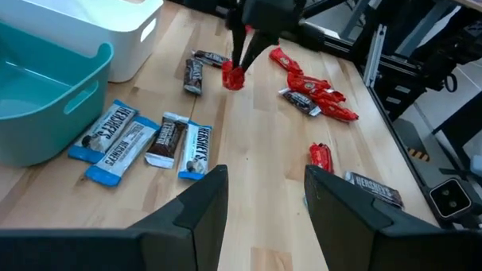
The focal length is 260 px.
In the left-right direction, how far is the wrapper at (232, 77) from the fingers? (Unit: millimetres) Approximately 27 mm to the left.
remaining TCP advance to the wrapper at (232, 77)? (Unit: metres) It's 0.275 m.
